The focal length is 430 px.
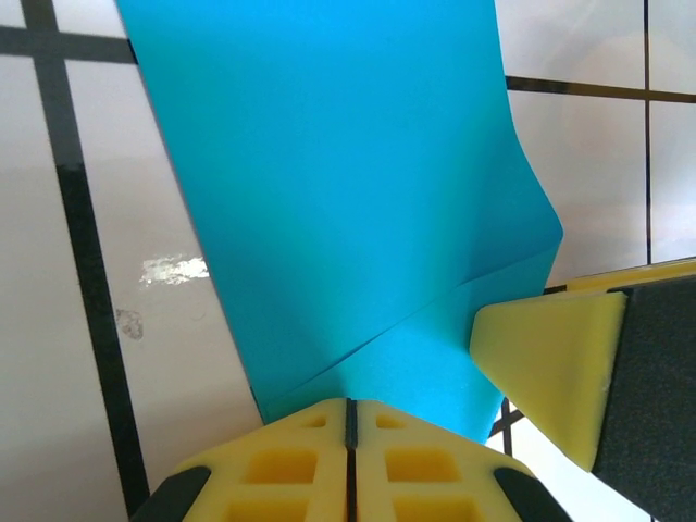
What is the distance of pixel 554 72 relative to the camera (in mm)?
134

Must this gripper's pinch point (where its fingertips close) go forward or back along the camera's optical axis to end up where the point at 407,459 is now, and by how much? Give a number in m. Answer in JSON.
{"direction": "back", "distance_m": 0.022}

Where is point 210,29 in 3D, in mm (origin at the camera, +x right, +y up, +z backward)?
(-24, 42, -76)

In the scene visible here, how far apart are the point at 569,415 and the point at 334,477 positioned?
5.0 cm

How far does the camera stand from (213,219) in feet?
0.257

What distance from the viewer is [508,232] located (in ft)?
0.411

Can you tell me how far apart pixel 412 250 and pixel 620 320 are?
4.6cm

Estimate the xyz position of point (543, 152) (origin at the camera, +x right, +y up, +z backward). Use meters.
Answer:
(0.062, 0.035, -0.133)

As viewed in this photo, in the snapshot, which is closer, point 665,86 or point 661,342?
point 661,342

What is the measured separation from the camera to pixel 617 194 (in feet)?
0.528

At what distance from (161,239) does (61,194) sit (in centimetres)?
1.6

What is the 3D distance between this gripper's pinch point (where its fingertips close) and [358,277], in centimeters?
3.1

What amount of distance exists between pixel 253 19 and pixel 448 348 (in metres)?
0.089

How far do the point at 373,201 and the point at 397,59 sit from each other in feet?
0.111

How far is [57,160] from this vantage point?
0.213ft

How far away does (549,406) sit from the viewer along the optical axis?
0.088m

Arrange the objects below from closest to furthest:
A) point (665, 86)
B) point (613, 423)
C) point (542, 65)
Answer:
point (613, 423), point (542, 65), point (665, 86)

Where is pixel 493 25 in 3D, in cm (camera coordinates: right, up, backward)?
(4.0, 6.5, -11.7)

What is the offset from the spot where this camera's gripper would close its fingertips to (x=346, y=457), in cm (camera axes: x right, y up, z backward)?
(-0.1, 0.4, 2.6)

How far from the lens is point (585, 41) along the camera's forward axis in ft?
0.469

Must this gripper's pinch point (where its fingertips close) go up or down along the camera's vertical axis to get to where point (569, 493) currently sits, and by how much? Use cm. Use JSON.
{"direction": "down", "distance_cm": 4.9}

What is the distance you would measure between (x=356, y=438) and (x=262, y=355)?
24mm

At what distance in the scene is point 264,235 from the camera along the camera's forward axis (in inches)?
3.31

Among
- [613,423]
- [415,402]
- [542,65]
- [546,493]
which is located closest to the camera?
[546,493]

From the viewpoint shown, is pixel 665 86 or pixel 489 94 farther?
pixel 665 86

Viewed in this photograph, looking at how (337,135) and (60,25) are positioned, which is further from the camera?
(337,135)

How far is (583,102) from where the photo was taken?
144 mm
